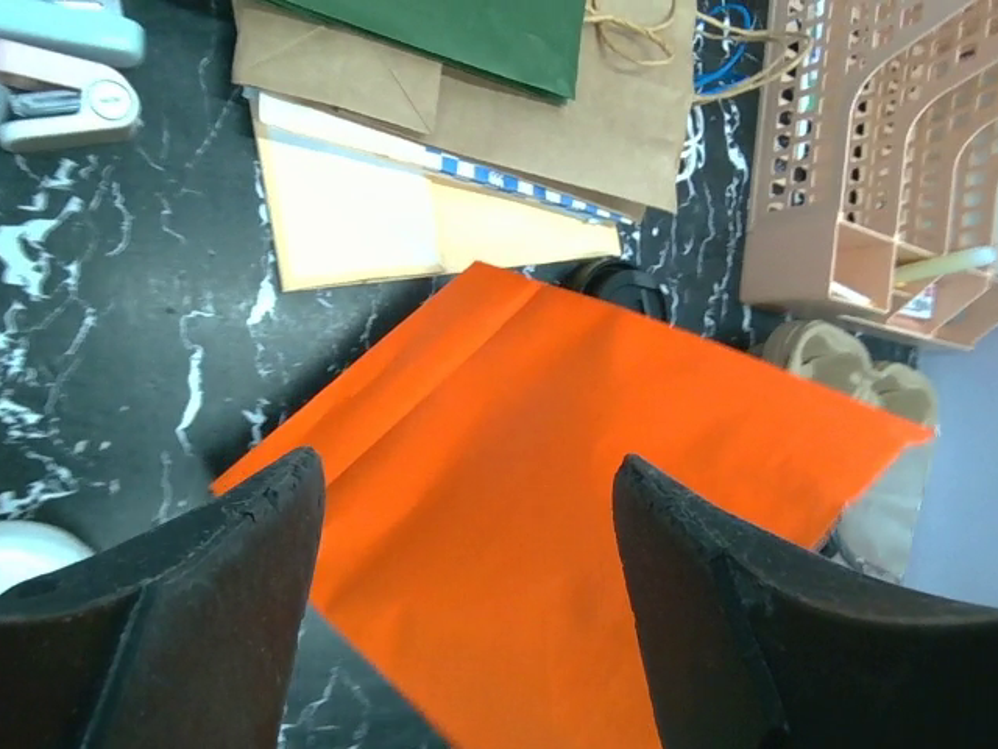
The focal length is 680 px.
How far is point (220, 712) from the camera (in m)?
0.09
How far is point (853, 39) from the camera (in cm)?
55.8
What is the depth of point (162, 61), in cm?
37.6
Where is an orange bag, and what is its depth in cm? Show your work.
Position in the image: (476, 428)
Endpoints: (384, 675), (682, 332)
Apparent span = sqrt((682 - 384)^2 + (675 - 332)^2) = 454 px
Real span: about 18.3 cm
Distance = focal length * real span / apparent span = 680 * 18.3 / 454 = 27.4 cm
